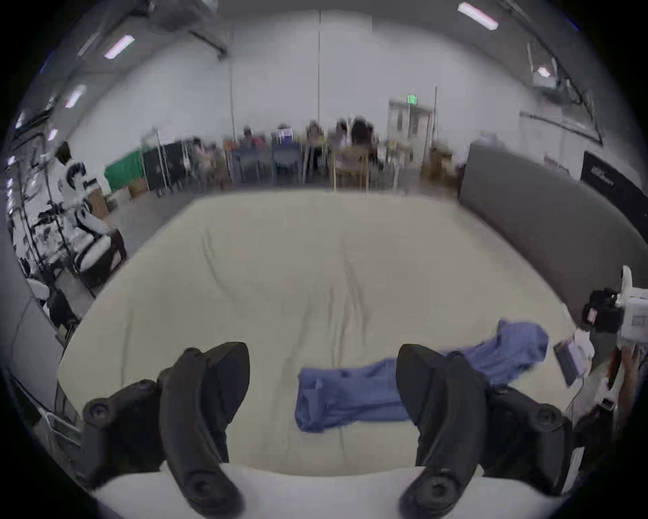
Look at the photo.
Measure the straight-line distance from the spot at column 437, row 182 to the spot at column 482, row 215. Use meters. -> 4.970 m.
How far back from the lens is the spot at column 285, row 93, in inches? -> 162.4 in.
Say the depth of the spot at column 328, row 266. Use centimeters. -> 59.9 cm.
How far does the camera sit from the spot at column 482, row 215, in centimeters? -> 100.1 cm.
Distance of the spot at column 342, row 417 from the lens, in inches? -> 10.1 in.
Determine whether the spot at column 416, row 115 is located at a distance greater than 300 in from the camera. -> Nope.
